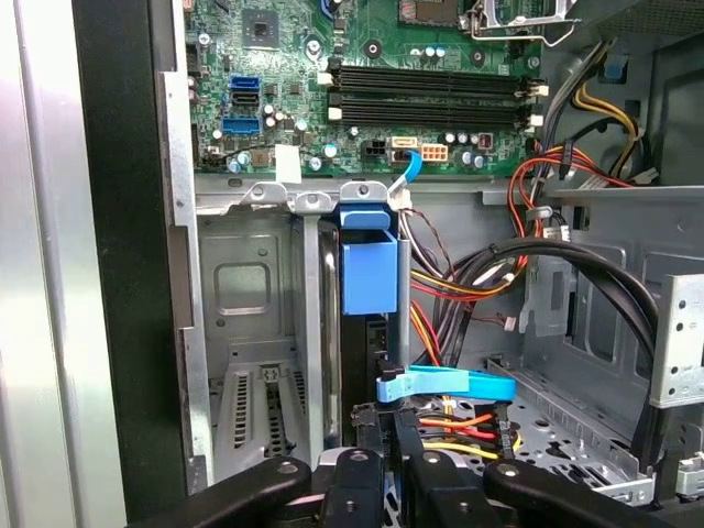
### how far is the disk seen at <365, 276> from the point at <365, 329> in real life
About 0.9 in

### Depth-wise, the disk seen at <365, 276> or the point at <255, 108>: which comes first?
The disk seen at <365, 276>

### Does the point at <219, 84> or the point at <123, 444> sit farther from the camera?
The point at <219, 84>

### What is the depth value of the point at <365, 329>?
About 6.6 in

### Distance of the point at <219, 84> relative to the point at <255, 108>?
About 1.0 in

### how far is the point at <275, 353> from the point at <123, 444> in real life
About 7.3 in

